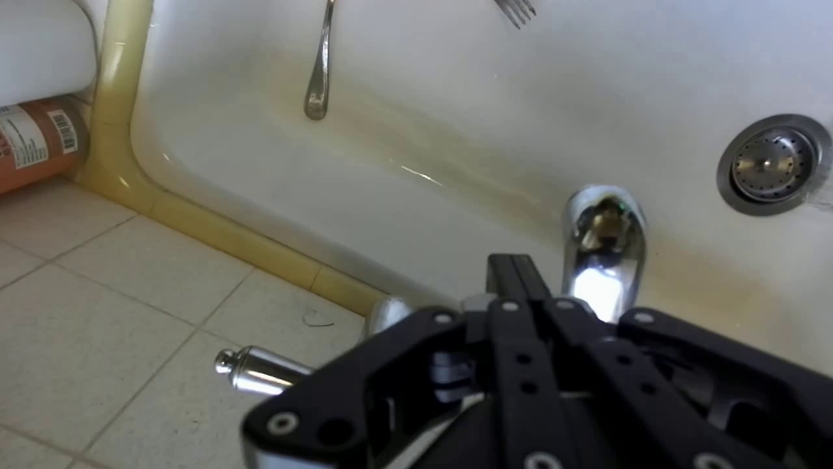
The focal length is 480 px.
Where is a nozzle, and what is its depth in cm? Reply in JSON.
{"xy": [604, 243], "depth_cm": 17.0}
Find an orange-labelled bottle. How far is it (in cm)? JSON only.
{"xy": [41, 141], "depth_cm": 35.0}
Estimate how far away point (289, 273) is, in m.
0.43
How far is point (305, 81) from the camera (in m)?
0.52
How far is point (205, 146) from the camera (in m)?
0.45
